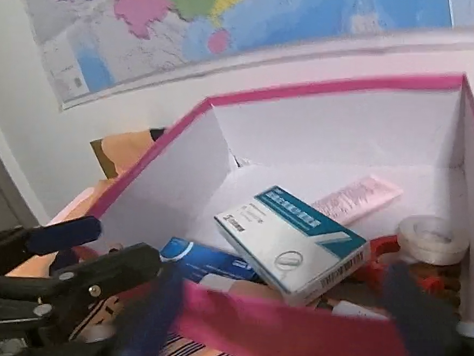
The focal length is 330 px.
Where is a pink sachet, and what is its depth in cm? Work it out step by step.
Pixel: (356, 196)
Edge pixels: (349, 183), (367, 216)
Span in pixels = sqrt((367 - 349)^2 + (216 - 183)^2) = 38 px
Real span: about 3.6 cm
Distance = focal length * real span / span in pixels = 330 * 3.6 / 38 = 31.3 cm
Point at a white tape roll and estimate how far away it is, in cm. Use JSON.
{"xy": [432, 237], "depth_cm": 24.4}
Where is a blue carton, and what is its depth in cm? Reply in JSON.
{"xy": [210, 262], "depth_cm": 27.3}
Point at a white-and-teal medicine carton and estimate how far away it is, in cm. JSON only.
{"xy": [297, 246], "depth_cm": 22.1}
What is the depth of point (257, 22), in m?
0.352
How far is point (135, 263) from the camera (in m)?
0.137
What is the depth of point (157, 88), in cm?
47.9
